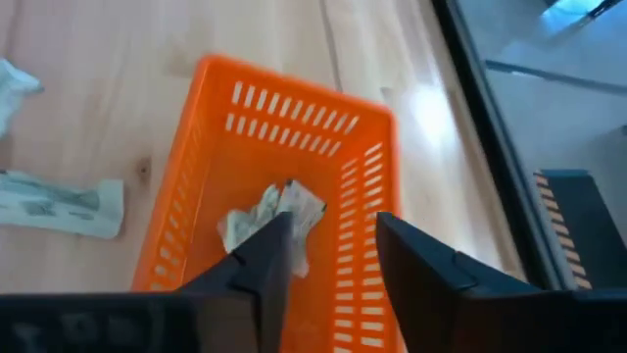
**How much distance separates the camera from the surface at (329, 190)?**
Approx. 21.7 centimetres

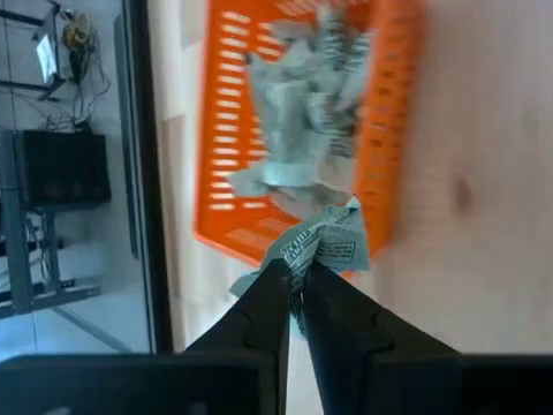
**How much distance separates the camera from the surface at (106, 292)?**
Approx. 264.5 centimetres

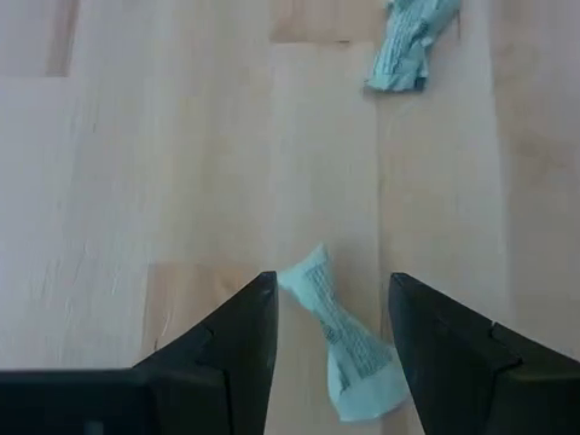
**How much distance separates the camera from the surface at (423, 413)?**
Approx. 8.4 centimetres

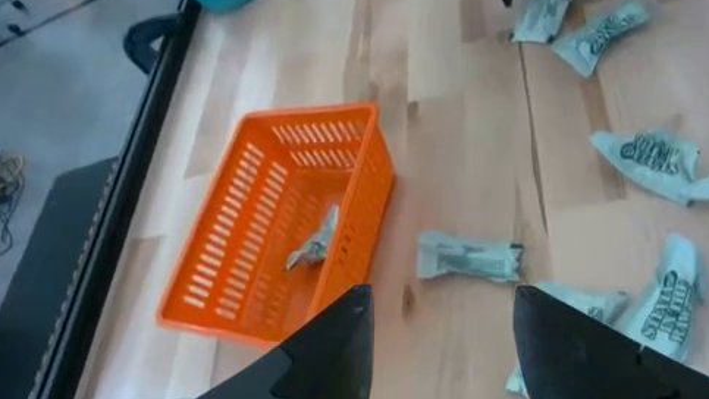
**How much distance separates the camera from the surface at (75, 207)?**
Approx. 217.4 centimetres

